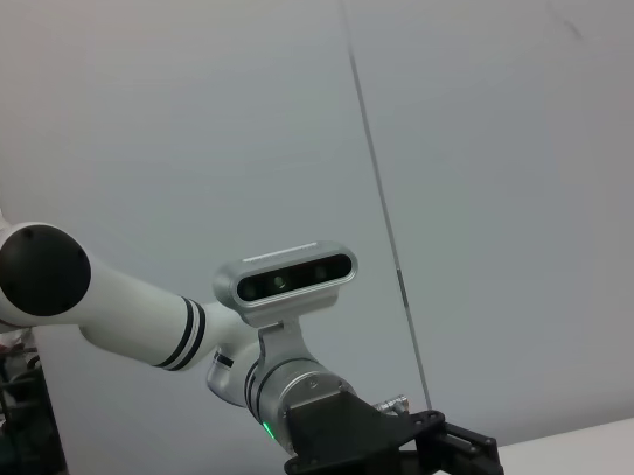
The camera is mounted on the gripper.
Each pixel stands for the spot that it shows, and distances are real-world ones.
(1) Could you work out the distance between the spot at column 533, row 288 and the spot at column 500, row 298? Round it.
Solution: around 4 centimeters
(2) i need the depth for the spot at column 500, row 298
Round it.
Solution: around 80 centimeters
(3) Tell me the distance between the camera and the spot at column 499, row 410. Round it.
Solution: around 80 centimeters
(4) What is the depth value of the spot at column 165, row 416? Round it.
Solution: around 82 centimeters
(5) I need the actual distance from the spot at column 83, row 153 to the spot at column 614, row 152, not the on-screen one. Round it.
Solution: around 59 centimeters
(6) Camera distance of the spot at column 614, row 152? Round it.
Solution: around 78 centimeters
